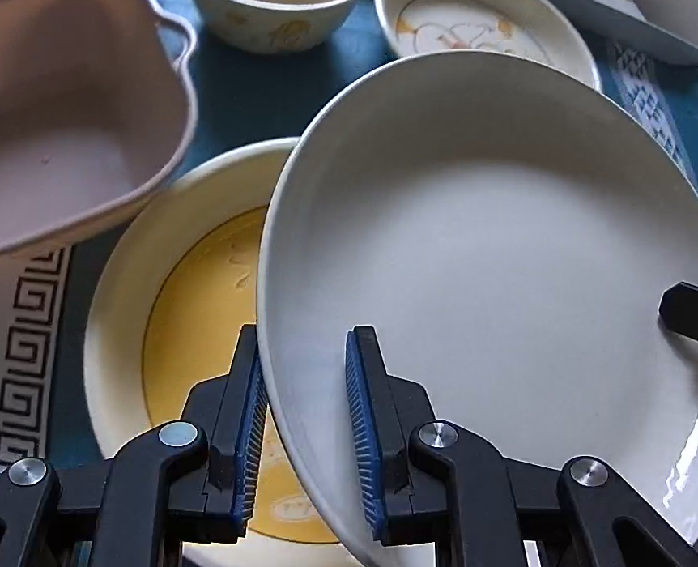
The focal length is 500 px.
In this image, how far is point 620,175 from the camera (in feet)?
0.564

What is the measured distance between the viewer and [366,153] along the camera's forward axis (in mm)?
141

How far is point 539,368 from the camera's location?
0.497ft

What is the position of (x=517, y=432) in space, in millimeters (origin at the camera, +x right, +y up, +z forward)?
(51, -46, 142)

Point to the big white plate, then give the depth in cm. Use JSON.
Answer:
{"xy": [504, 278], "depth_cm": 15.6}

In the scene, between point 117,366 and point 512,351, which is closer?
point 512,351

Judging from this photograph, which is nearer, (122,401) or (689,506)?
(689,506)

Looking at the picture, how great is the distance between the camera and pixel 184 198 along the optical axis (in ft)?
0.685

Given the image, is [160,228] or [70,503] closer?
[70,503]

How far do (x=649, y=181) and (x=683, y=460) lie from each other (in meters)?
0.108

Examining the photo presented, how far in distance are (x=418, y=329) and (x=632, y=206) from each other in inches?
4.14

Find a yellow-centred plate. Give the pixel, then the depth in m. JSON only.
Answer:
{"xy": [180, 359], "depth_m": 0.214}

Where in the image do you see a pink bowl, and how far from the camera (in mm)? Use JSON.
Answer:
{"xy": [34, 116], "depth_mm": 231}

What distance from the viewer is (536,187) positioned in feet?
0.544

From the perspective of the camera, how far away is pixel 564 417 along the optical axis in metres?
0.147

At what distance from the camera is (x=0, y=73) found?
0.697 feet

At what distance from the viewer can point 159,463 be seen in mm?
73

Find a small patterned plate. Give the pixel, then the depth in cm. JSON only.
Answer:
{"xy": [479, 23], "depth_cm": 34.7}

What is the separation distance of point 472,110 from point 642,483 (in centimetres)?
14.0

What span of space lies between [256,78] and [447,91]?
0.559ft

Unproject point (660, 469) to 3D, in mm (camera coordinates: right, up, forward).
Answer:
(108, -68, 140)
